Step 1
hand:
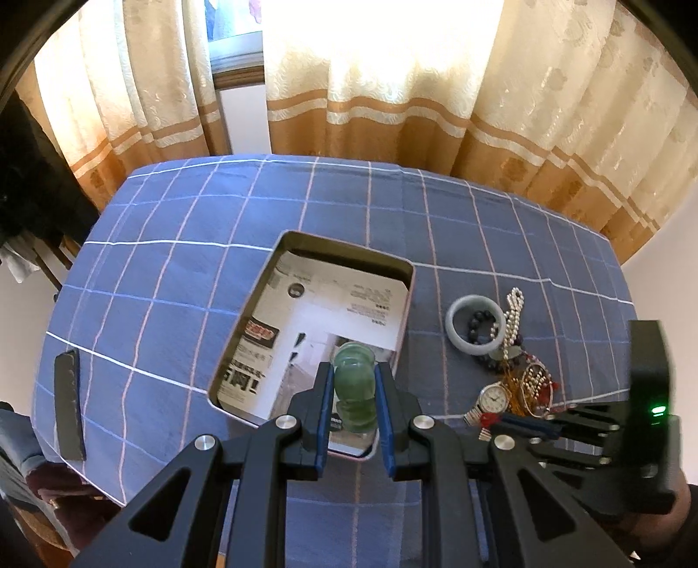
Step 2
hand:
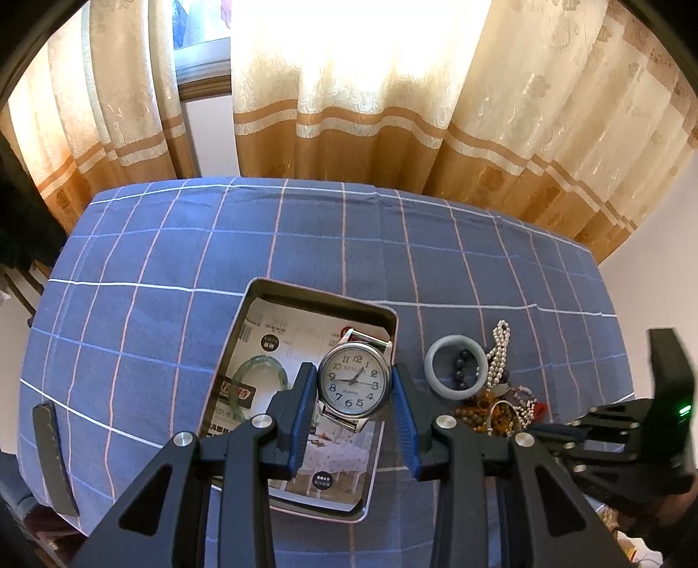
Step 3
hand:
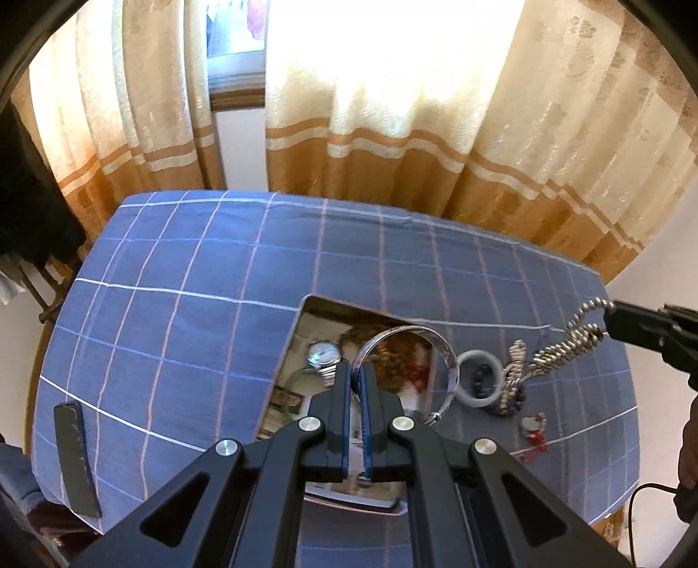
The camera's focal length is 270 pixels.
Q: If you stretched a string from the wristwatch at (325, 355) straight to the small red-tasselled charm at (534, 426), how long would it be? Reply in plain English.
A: The distance separating the wristwatch at (325, 355) and the small red-tasselled charm at (534, 426) is roughly 29.7 centimetres.
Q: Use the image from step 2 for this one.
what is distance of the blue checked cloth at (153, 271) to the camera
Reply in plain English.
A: Looking through the camera, the blue checked cloth at (153, 271) is about 27.7 centimetres away.
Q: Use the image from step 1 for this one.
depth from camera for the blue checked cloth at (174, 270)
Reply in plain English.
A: The blue checked cloth at (174, 270) appears at a camera distance of 29.5 centimetres.
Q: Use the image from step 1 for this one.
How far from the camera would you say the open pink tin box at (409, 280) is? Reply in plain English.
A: The depth of the open pink tin box at (409, 280) is 28.4 centimetres.
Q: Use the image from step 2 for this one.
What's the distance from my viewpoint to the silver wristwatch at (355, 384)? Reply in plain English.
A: From where the picture was taken, the silver wristwatch at (355, 384) is about 11.2 centimetres away.
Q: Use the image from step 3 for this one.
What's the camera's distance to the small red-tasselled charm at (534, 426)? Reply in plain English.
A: The distance between the camera and the small red-tasselled charm at (534, 426) comes out to 27.0 centimetres.
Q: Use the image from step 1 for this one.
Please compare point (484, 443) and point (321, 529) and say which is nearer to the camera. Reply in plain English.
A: Of point (484, 443) and point (321, 529), the lower depth value goes to point (484, 443).
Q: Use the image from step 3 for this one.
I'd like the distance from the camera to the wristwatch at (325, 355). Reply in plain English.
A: The wristwatch at (325, 355) is at a depth of 27.9 centimetres.
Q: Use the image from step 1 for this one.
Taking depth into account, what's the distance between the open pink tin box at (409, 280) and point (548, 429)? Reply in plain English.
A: The estimated distance from point (548, 429) to the open pink tin box at (409, 280) is 20.3 centimetres.
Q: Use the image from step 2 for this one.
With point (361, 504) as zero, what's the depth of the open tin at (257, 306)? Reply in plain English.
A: The open tin at (257, 306) sits deeper in the scene than point (361, 504), by 8.9 centimetres.
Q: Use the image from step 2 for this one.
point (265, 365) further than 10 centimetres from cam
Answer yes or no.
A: yes
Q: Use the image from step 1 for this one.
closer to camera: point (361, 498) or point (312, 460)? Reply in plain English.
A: The nearer to the camera, of point (361, 498) and point (312, 460), is point (312, 460).
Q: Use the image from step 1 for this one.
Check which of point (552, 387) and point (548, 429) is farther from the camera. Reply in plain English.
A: Comparing point (548, 429) and point (552, 387), the more distant object is point (552, 387).
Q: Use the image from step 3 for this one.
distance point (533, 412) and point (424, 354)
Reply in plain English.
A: The distance separating point (533, 412) and point (424, 354) is roughly 19.2 centimetres.
